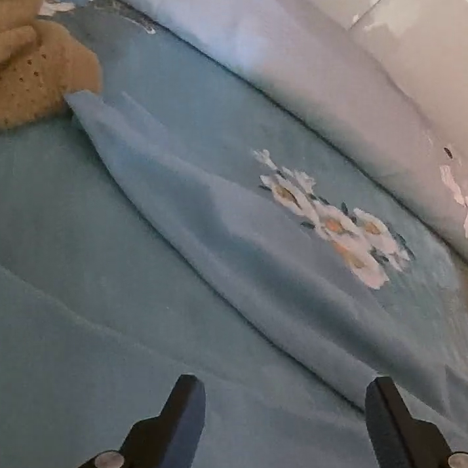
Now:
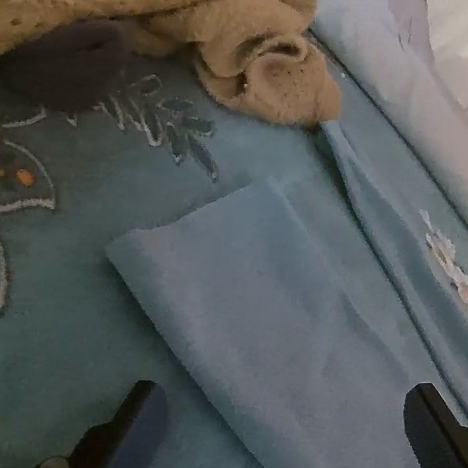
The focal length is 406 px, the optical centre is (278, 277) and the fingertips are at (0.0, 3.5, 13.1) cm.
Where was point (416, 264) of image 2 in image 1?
[212, 229]
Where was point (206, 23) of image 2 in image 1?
out of view
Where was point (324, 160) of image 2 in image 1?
[83, 144]
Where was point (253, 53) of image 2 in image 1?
out of view
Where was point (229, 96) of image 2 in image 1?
out of view
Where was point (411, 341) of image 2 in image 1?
[212, 322]
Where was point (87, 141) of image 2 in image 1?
out of view
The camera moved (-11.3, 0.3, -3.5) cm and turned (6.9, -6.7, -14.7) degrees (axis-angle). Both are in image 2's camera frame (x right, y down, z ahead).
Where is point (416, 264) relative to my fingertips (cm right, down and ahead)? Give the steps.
In image 1: (212, 229)
Lens distortion: small
With the camera's turn undone = (212, 229) rotated by (-6.9, 6.7, 14.7) degrees = (268, 269)
Disparity in x = 268 - 416 = -148 px
Pixels from centre = 268 - 278 = -10 px
Depth = (focal length * move right - pixels from centre * move ahead) / disparity = (406 * (-11.3) - (-10) * (-3.5)) / (-148) = (-4587.8 - 35) / (-148) = -4622.8 / (-148) = 31.2 cm
Right of the camera ≈ 11.0 cm
Down from the camera ≈ -1.0 cm
From the fingertips = (right, down, depth) - fingertips = (11.0, -1.0, 31.2) - (0.0, 3.5, 13.1) = (11.0, -4.5, 18.1) cm
Between the fingers? no
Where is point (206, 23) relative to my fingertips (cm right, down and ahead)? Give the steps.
In image 1: out of view, so can't triangulate
Depth ≈ 17.0 cm
Right of the camera ≈ -3.6 cm
Down from the camera ≈ -12.6 cm
From the fingertips = (right, down, depth) - fingertips = (-3.6, -12.6, 17.0) - (0.0, 3.5, 13.1) = (-3.6, -16.1, 3.9) cm
Between the fingers? no
